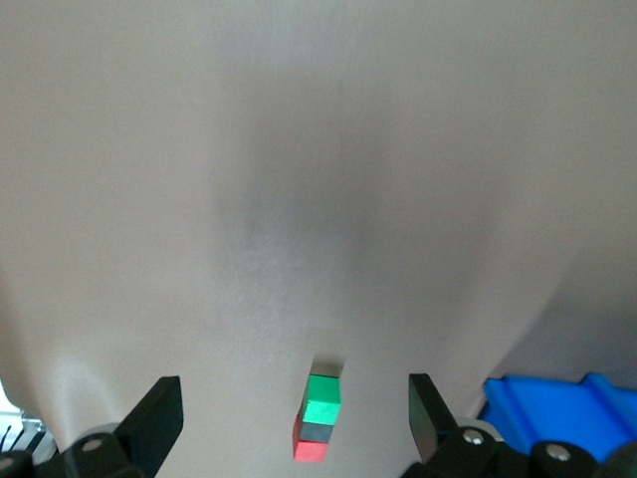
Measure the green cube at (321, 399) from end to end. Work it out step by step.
Physical size ~ 5.6 cm
Opposite edges: (319, 423), (324, 376)
Size in pixels = sqrt((324 - 319)**2 + (423 - 376)**2) = 47 px
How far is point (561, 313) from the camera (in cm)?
40.5
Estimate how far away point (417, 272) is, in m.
0.37
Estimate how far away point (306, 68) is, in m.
0.28
